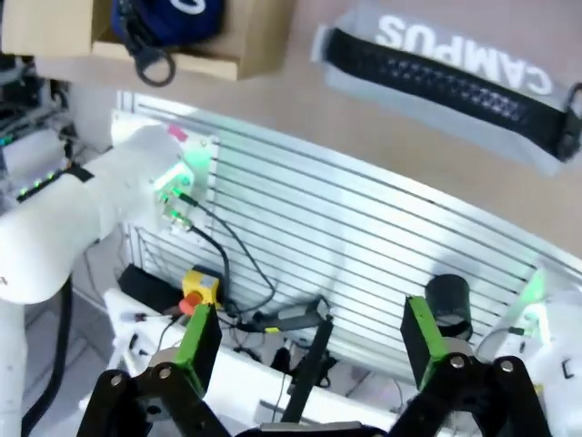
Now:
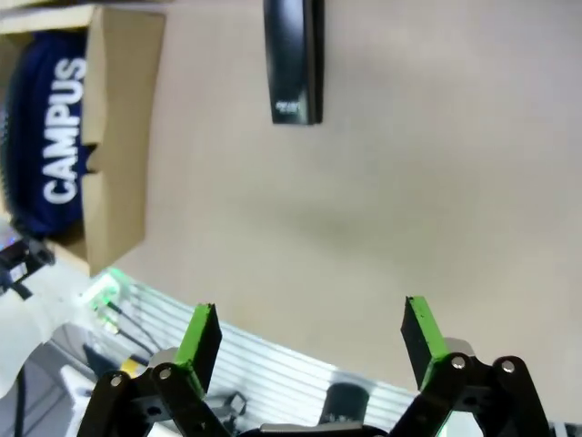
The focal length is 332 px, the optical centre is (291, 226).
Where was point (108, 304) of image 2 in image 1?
[181, 196]
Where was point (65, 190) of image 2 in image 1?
[194, 3]
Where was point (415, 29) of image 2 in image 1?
out of view
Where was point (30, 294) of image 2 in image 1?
[91, 176]
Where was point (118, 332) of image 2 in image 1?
[191, 229]
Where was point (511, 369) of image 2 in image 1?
on the gripper
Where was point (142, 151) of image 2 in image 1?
out of view
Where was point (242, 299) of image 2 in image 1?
[401, 128]
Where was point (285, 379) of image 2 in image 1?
[382, 274]
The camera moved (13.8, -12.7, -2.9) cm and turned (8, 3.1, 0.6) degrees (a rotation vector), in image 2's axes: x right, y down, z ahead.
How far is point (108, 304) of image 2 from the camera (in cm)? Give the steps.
In image 1: (181, 196)
Lens distortion: too large to triangulate
Depth ≈ 58.5 cm
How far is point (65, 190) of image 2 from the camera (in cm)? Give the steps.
In image 1: (194, 3)
Lens distortion: too large to triangulate
Depth ≈ 29.5 cm
